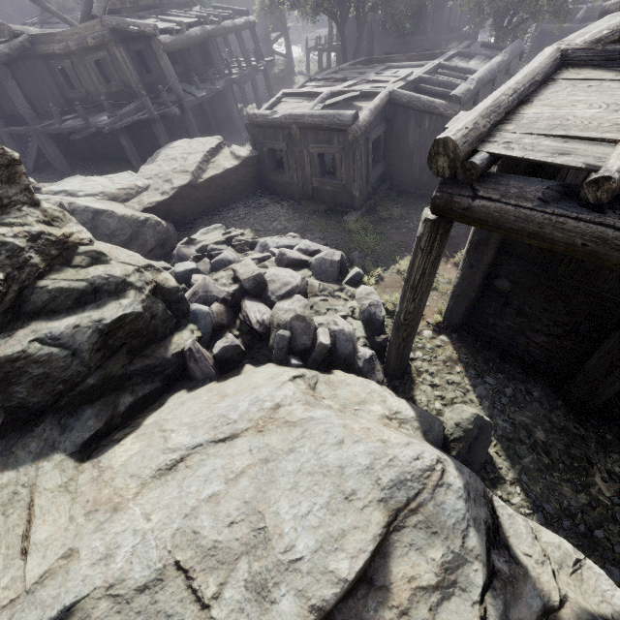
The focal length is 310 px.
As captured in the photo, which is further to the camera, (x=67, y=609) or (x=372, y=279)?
(x=372, y=279)

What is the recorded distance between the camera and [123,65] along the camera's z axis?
46.2ft

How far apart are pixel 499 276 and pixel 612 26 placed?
11.6 ft

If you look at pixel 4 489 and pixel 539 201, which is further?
pixel 4 489

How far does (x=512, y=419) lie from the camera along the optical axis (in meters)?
5.62

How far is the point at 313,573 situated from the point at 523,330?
558cm

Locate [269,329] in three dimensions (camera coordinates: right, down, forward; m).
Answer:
(-0.83, 0.41, 6.38)

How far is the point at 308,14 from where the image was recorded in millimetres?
21172

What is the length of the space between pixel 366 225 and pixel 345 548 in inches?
368

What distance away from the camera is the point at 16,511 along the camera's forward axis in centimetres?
344

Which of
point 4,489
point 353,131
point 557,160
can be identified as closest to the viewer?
point 557,160

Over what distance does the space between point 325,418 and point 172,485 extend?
207cm

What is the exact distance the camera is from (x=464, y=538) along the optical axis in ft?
10.8

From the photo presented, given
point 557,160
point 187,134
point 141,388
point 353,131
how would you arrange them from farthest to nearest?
1. point 187,134
2. point 353,131
3. point 141,388
4. point 557,160

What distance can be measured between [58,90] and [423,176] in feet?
61.0

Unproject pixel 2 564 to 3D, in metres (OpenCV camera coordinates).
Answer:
(-3.04, 2.52, 3.07)

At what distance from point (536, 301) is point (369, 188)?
7352 millimetres

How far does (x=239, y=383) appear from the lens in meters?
5.45

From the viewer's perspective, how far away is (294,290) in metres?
6.67

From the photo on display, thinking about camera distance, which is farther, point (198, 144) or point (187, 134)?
point (187, 134)

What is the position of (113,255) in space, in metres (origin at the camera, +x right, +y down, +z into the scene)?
(-3.62, -1.01, 5.73)

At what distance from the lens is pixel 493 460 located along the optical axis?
5.20 meters

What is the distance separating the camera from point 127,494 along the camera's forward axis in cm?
381
